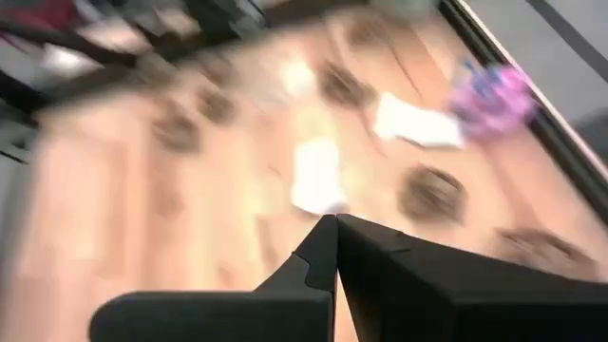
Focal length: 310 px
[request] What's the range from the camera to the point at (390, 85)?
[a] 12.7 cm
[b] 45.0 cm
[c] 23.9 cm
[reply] [b]
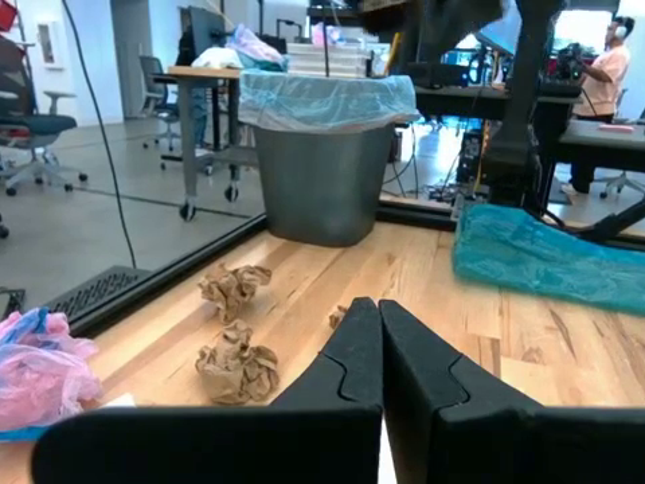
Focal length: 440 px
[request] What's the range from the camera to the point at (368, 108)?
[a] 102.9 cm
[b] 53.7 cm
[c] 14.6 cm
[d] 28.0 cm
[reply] [b]
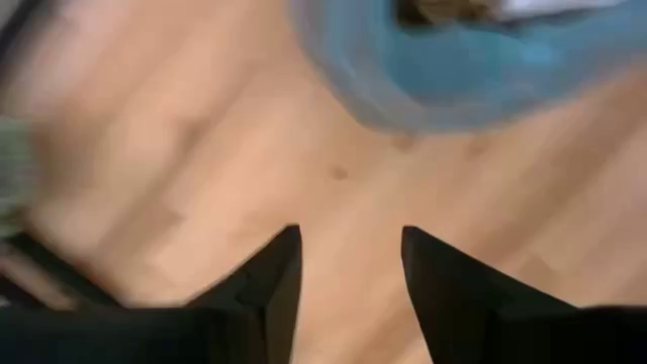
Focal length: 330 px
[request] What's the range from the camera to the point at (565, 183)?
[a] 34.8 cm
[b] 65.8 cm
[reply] [a]
